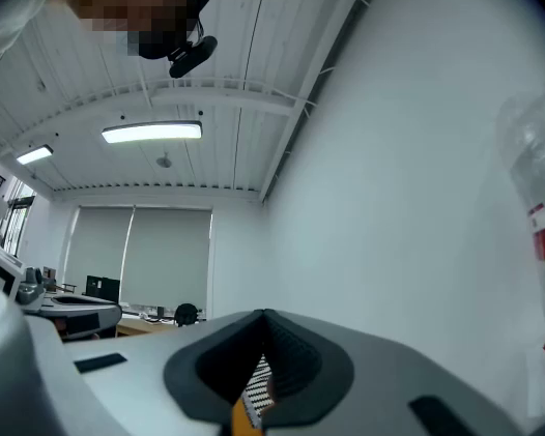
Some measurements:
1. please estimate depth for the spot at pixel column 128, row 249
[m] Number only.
2.48
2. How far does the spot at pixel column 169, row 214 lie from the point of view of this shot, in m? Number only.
2.98
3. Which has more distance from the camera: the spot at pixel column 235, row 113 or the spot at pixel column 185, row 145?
spot at pixel column 185, row 145
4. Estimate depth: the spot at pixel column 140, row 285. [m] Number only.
2.30
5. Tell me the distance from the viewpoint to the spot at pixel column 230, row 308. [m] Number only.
2.44
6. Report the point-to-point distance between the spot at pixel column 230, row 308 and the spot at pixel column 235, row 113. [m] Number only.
3.01
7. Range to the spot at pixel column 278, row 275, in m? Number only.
2.24
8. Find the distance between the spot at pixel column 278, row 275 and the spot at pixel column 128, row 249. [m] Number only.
3.11
